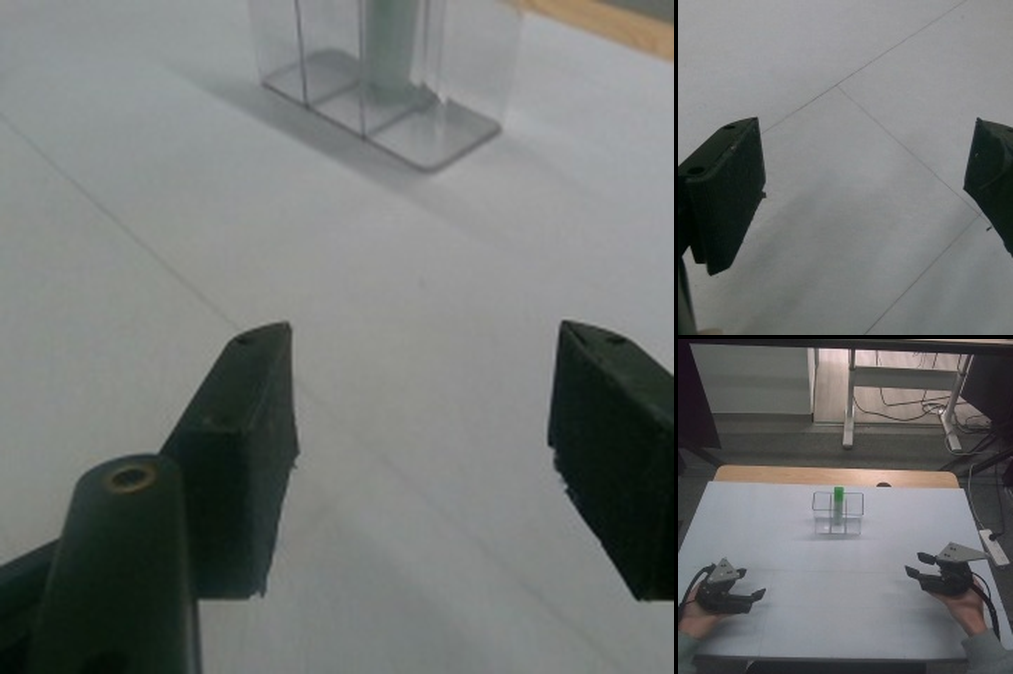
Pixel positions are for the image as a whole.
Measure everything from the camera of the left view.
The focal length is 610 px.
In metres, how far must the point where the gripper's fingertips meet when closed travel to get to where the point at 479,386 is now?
0.095

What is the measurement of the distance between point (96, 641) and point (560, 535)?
0.148 m

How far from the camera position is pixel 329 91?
11.69 inches

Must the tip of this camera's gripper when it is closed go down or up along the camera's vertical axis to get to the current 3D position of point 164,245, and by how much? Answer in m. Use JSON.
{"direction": "up", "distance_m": 0.044}

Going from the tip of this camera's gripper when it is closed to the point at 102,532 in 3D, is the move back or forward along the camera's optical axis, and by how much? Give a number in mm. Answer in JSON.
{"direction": "back", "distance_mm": 52}

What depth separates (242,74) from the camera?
346mm

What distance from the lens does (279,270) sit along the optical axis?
0.792 feet

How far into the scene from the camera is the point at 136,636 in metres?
0.049

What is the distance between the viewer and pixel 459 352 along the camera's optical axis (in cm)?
21.1

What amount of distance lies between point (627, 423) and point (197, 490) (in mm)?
54

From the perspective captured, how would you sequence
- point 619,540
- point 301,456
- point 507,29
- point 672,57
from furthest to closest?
point 672,57
point 507,29
point 301,456
point 619,540

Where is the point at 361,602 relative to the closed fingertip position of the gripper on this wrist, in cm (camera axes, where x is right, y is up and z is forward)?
(-0.9, -6.3, 4.7)

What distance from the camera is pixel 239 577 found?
0.077m

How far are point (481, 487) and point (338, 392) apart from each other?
55 millimetres

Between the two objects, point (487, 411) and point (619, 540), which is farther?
point (487, 411)

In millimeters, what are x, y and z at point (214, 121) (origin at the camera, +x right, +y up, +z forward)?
(-62, 110, 315)

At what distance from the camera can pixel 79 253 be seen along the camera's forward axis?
0.833 ft

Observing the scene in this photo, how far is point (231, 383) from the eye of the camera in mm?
84

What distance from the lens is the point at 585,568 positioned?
0.528 ft

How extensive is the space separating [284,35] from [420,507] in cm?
23.7

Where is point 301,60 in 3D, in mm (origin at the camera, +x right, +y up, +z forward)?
(-17, 135, 297)

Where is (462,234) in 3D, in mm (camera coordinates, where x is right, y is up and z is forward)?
(52, 42, 250)

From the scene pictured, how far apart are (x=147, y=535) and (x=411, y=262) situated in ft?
0.636

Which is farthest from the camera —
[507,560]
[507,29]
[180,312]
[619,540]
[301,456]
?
[507,29]

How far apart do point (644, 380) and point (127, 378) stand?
0.173 meters

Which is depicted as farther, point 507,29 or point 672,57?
point 672,57
